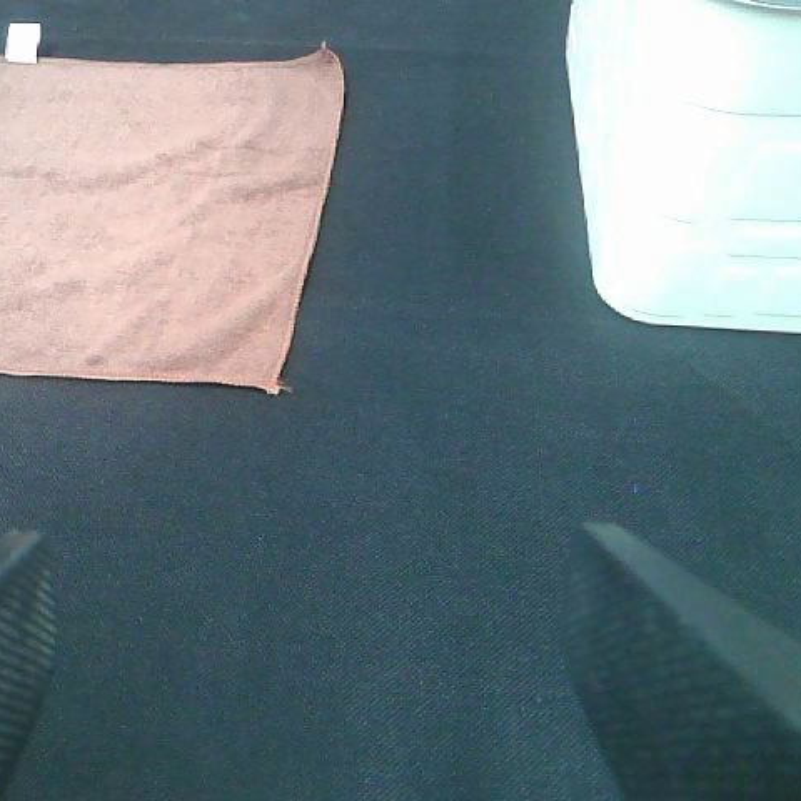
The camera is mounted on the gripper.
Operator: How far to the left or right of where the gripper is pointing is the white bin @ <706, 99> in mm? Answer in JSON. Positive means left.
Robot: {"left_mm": -175}
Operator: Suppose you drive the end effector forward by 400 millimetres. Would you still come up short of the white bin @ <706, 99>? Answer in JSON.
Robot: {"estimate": false}
